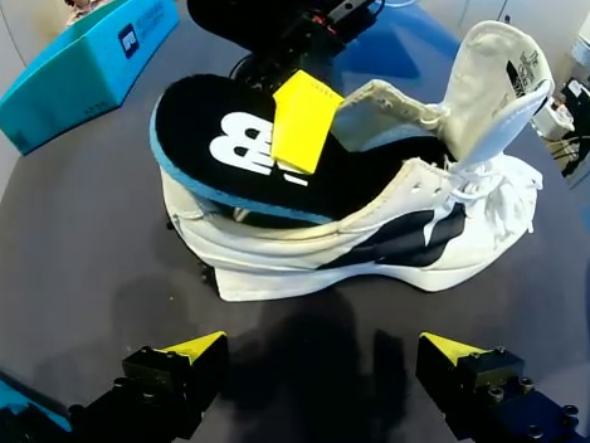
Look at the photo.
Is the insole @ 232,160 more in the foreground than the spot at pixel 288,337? Yes
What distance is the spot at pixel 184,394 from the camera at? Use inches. About 2.5 in
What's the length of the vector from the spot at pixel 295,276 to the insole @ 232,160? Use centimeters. About 9.9 cm
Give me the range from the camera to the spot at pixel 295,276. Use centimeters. About 16.7 cm
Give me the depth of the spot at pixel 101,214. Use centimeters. About 23.0 cm
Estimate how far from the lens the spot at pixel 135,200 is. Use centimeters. About 23.4 cm
